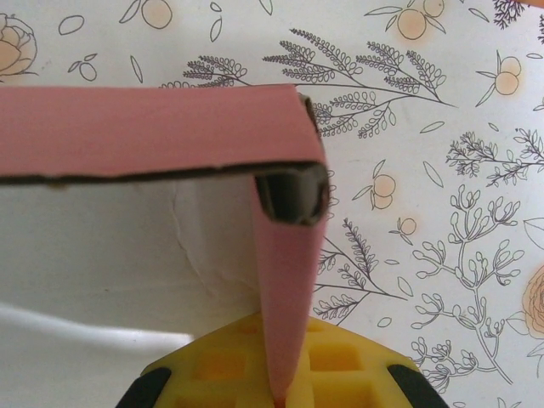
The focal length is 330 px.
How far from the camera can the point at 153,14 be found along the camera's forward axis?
10.4 centimetres

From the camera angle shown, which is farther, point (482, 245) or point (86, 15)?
point (482, 245)

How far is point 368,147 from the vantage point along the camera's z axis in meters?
0.125

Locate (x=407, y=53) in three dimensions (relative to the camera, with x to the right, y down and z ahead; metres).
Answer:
(0.050, -0.056, 0.123)

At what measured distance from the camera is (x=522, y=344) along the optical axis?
0.156 metres

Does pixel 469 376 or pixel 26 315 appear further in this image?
pixel 469 376

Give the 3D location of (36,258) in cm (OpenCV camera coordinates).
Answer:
(-7.9, 1.8, 10.9)

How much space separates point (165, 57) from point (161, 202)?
4.8 centimetres

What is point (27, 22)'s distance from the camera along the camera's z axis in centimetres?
9.8

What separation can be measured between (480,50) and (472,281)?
9.6 centimetres

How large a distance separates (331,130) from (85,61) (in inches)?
3.32

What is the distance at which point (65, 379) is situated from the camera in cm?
11.8

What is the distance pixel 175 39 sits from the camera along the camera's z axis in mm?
107

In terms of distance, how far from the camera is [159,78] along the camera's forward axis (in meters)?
0.108

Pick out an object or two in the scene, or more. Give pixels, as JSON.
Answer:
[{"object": "paper box", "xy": [153, 127]}]

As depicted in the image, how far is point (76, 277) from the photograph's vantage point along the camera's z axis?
4.43 inches

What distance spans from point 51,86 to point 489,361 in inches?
8.24

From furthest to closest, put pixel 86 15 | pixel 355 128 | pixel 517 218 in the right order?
pixel 517 218
pixel 355 128
pixel 86 15
